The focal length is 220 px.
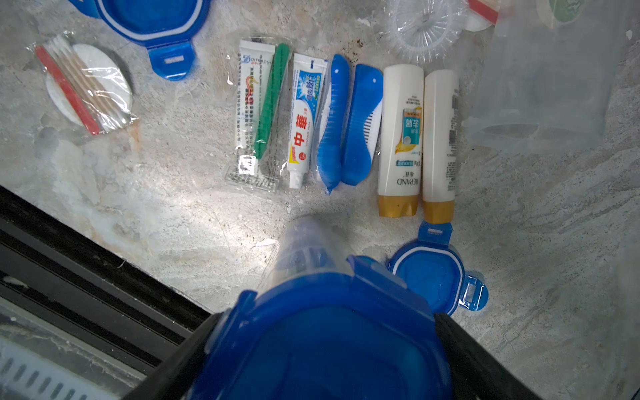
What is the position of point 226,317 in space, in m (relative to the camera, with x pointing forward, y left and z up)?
(0.079, 0.035, -0.039)

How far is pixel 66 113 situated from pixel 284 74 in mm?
179

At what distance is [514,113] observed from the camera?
0.230 m

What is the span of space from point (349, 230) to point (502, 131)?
18.4cm

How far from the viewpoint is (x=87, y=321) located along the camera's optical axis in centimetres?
20.2

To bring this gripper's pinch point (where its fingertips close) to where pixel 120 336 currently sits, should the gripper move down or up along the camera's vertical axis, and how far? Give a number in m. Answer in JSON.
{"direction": "down", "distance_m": 0.069}

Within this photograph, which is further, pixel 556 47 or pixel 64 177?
pixel 556 47

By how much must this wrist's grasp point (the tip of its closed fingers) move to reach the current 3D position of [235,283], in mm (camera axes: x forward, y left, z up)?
(122, 88, -27)

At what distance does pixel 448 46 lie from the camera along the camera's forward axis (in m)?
0.211

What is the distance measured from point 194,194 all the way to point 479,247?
295 millimetres

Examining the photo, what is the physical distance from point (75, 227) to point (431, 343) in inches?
11.02

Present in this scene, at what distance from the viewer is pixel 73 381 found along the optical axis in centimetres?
20.7

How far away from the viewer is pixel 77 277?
0.197 meters

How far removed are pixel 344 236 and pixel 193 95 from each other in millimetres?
180

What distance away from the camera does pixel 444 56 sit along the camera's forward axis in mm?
213

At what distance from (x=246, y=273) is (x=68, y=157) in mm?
173

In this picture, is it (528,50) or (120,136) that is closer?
(120,136)

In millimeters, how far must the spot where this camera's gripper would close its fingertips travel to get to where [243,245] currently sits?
142

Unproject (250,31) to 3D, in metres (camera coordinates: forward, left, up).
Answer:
(0.190, 0.064, 0.131)

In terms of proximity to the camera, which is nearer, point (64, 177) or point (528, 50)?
point (64, 177)

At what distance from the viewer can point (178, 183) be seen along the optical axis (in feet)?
0.653

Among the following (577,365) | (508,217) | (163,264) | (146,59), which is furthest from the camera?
(577,365)

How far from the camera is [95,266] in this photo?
0.651ft

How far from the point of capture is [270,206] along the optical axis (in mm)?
211

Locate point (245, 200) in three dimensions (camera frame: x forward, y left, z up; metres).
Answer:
(0.208, 0.074, -0.003)

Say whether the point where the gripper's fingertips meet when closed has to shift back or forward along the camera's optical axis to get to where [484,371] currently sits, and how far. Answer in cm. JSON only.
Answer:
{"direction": "back", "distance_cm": 3.0}

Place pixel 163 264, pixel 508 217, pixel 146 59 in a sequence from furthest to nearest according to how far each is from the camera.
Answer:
pixel 508 217 → pixel 163 264 → pixel 146 59
